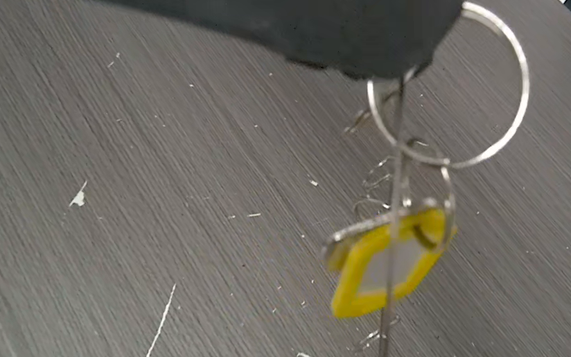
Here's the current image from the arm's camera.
- At what distance from the camera does pixel [69, 136] appear?
- Roughly 40.9 cm.
- Find the distance between pixel [12, 110] and the camera.
- Maybe 41.5 cm.
- Could you check if pixel [132, 91] is closer to the camera than 18 cm?
- Nope.
